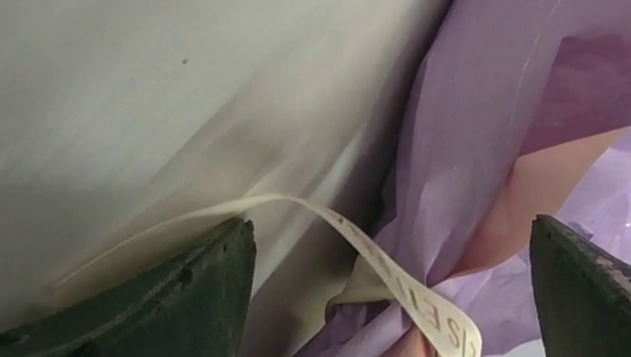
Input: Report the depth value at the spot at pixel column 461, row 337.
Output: roughly 17.3cm
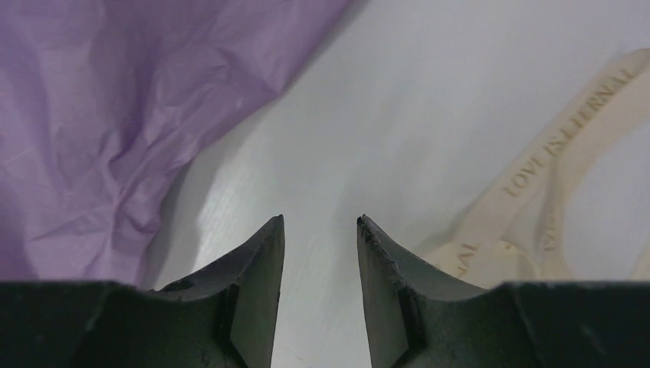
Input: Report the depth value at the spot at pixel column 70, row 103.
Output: roughly 15.8cm
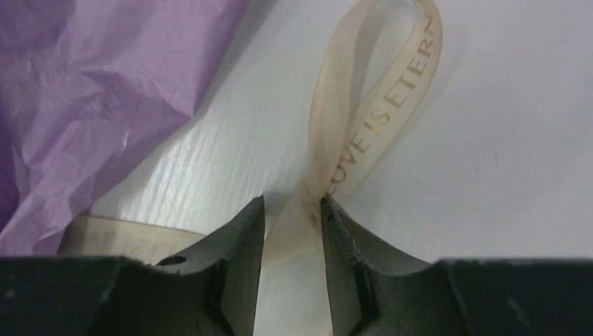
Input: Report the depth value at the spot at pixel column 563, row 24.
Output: roughly 12.9cm
